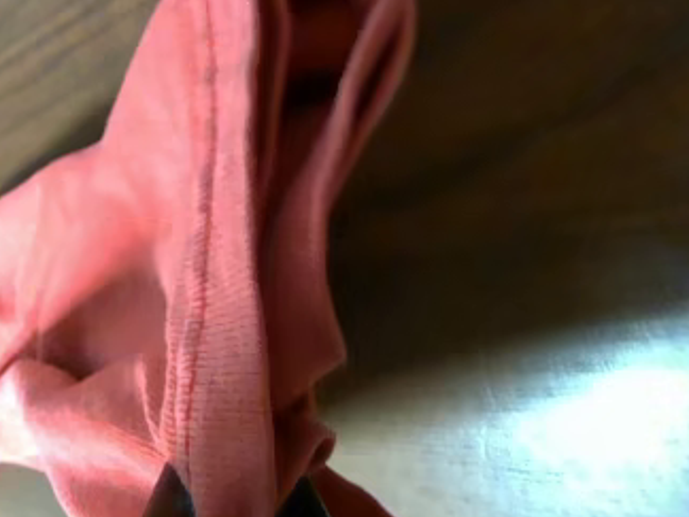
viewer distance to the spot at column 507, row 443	186 millimetres
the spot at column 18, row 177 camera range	250 millimetres
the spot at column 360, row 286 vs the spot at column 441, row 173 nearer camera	The spot at column 441, row 173
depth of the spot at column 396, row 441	208 millimetres
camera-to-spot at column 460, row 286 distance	170 millimetres
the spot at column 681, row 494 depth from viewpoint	167 millimetres
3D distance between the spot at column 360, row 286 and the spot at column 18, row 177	149 millimetres
